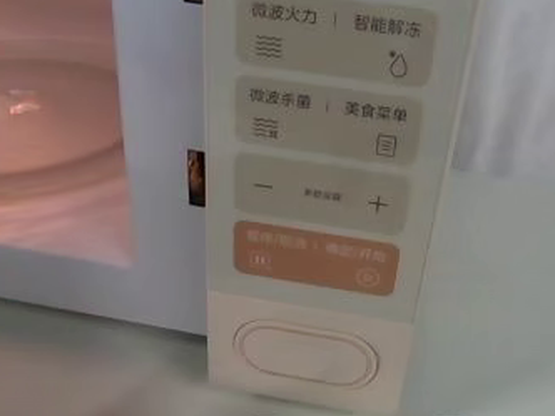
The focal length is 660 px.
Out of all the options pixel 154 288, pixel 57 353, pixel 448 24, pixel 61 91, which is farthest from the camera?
pixel 61 91

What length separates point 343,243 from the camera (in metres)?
0.229

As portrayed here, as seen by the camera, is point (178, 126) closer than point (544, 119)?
Yes

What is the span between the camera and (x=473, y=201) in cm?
46.7

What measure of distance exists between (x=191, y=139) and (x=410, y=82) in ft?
0.251

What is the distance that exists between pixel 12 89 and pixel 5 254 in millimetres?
190

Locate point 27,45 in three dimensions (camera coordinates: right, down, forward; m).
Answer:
(-0.193, -0.125, 0.531)

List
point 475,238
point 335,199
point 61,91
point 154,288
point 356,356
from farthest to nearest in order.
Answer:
point 61,91 > point 475,238 > point 154,288 > point 356,356 > point 335,199

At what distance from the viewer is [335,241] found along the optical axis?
230mm

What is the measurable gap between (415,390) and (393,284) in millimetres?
94

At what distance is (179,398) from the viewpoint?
0.293m

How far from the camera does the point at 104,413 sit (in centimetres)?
28.5

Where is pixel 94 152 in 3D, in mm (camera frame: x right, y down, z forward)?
(-102, -31, 381)

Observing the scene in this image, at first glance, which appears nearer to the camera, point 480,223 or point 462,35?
point 462,35

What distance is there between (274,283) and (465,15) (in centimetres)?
11.6

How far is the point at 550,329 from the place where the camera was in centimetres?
34.4

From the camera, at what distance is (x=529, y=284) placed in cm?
38.0

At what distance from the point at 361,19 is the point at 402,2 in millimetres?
12

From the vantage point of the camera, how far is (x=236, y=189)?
0.229m

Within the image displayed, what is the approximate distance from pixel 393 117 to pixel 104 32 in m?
0.414

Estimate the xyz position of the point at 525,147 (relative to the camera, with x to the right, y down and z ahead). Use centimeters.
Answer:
(21.5, -5.2, 55.6)

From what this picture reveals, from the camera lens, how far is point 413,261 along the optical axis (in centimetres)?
22.7

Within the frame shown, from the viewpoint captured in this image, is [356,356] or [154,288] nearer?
[356,356]
